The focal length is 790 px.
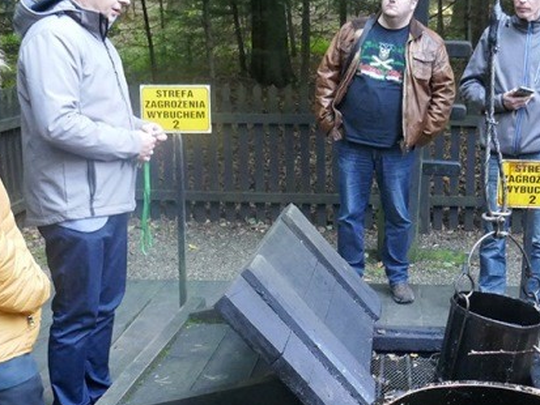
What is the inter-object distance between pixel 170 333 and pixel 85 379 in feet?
1.36

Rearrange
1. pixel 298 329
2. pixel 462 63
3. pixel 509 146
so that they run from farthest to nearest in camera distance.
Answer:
1. pixel 462 63
2. pixel 509 146
3. pixel 298 329

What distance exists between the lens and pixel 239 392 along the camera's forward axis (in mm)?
2791

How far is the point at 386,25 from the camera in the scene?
461cm

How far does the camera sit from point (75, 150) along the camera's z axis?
3113mm

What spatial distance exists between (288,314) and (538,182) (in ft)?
6.05

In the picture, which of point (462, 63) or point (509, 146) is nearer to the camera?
point (509, 146)

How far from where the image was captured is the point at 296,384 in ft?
8.42

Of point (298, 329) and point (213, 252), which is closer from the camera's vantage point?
point (298, 329)

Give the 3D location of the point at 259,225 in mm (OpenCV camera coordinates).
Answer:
(-91, 214, 7454)

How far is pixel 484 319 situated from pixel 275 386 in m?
0.79

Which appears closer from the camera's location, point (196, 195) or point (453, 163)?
point (453, 163)

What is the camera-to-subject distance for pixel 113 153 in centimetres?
318

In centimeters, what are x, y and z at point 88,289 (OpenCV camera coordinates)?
(-72, 35, 324)

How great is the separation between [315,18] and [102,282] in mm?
11721

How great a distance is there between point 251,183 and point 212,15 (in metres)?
4.24

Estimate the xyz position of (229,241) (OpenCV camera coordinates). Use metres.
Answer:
(-0.35, 0.34, 7.08)

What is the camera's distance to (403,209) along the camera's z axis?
15.6ft

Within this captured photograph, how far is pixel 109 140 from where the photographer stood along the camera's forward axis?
3.15m

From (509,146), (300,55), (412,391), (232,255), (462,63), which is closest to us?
(412,391)

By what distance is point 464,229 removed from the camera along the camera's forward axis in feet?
23.6

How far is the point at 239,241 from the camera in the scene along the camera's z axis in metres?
7.08

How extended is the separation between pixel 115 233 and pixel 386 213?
196cm
